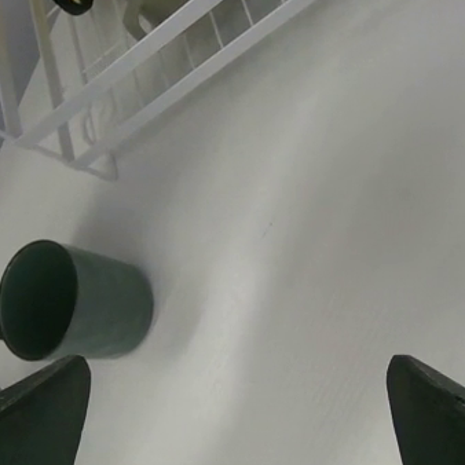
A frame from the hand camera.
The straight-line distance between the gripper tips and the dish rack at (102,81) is 0.29 metres.
